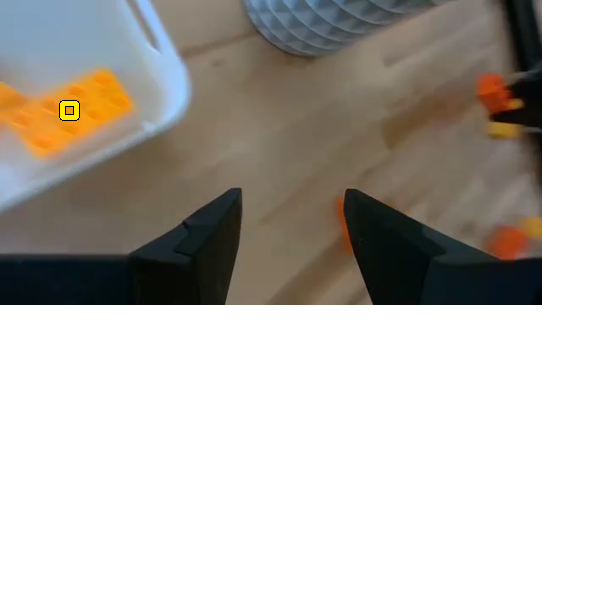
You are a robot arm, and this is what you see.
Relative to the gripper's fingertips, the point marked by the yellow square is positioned 0.136 m left, 0.024 m up and 0.070 m forward.
